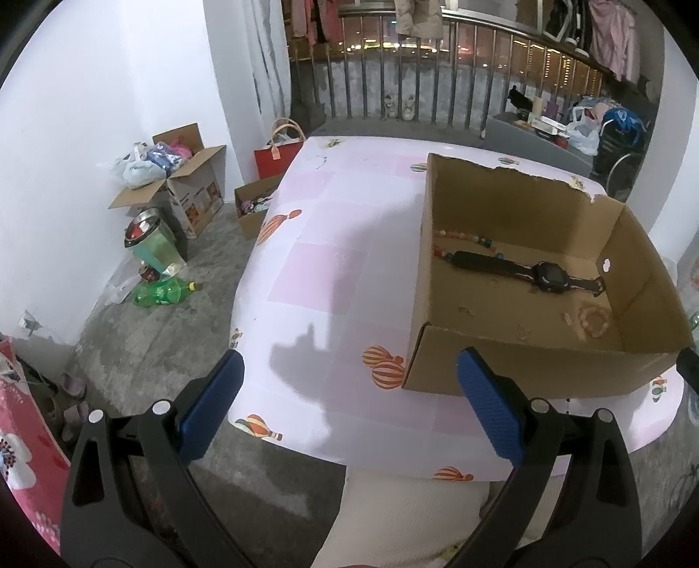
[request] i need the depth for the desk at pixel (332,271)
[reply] 31.4 centimeters
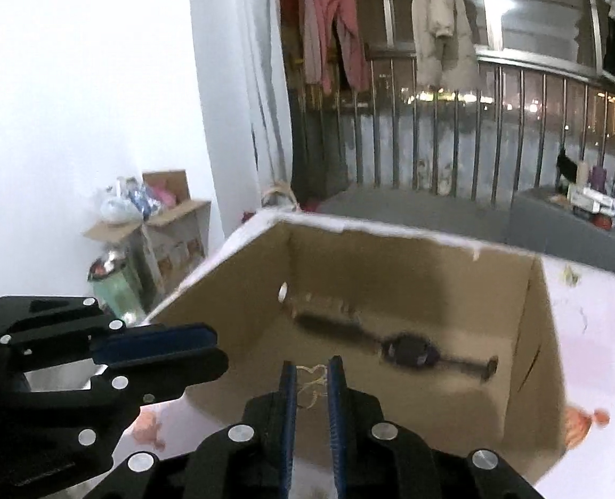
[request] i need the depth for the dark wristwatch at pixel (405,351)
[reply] 31.6 centimeters
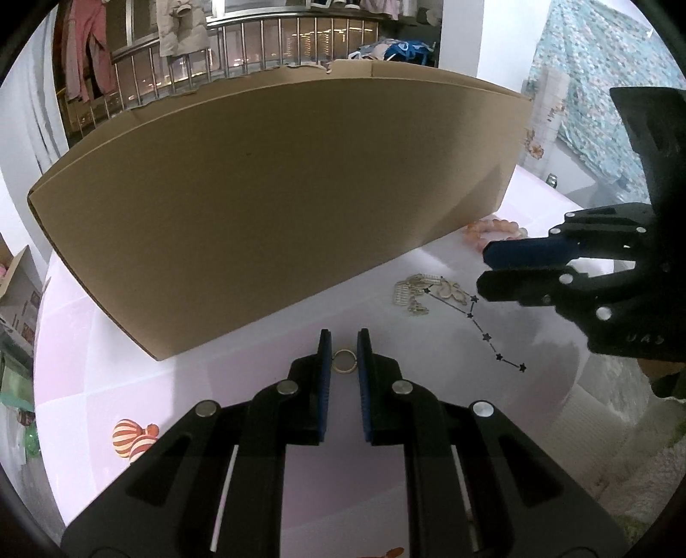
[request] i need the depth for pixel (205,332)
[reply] 12.2 centimeters
